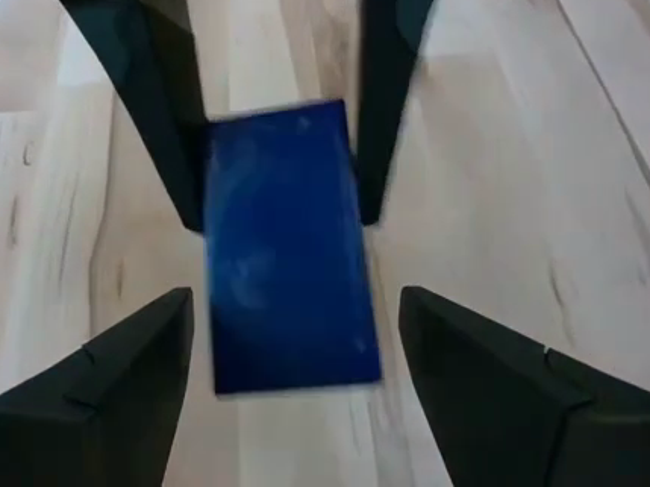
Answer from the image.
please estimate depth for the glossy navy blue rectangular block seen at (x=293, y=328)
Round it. Around 10 centimetres.
